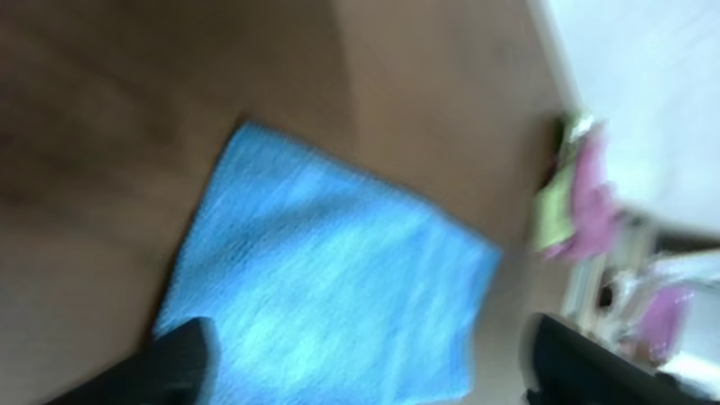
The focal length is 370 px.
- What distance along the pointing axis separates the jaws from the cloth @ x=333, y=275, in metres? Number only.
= 0.110
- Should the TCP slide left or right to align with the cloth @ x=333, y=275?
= left
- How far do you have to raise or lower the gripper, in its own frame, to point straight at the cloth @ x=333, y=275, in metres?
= 0.065 down
